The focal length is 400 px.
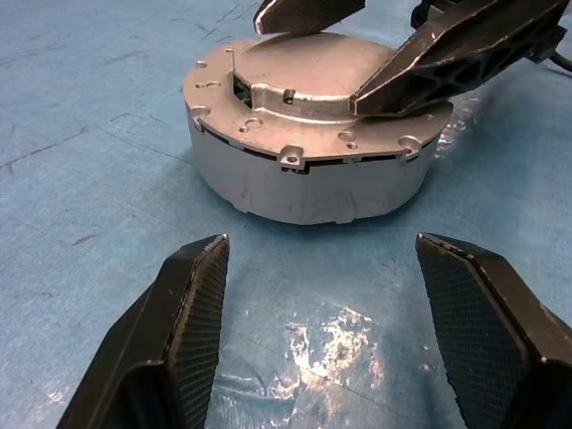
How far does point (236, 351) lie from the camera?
10.8cm

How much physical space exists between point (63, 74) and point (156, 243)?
0.449 feet

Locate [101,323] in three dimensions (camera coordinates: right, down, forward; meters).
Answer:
(-0.052, 0.031, 0.111)

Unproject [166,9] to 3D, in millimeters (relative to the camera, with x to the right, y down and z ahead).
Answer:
(-88, -151, 291)

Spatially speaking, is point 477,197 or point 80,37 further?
point 80,37

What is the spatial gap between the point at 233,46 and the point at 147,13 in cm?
16.8

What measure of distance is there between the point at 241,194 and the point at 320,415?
6.8cm

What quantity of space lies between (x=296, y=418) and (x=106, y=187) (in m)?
0.11

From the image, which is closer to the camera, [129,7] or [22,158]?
[22,158]

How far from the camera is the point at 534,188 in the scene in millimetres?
166

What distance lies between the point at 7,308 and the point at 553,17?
0.18 metres

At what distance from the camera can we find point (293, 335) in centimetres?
11.2

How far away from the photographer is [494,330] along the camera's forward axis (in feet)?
0.22

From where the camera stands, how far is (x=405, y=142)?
0.12 metres

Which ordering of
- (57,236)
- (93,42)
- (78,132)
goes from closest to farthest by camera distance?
(57,236) → (78,132) → (93,42)

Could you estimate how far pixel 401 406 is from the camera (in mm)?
101

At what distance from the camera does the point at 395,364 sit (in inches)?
4.27

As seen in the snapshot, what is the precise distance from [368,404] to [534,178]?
0.425ft

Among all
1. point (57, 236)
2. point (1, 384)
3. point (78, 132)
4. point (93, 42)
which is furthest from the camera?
point (93, 42)

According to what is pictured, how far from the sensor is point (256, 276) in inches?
4.93

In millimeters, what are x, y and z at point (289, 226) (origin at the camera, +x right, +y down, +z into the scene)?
(1, 5, 141)

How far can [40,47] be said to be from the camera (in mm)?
232

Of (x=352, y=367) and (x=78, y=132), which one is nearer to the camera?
(x=352, y=367)
